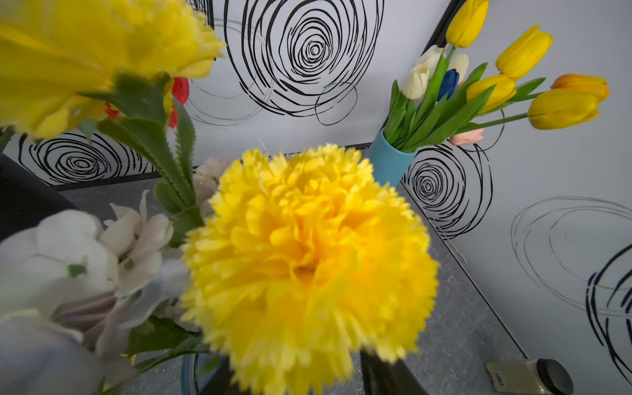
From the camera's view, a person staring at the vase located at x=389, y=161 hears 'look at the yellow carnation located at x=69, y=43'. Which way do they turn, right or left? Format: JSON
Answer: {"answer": "left"}
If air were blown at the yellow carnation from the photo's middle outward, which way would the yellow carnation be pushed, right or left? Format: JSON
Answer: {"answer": "left"}
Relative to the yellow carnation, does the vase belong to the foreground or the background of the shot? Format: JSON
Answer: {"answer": "the background"}
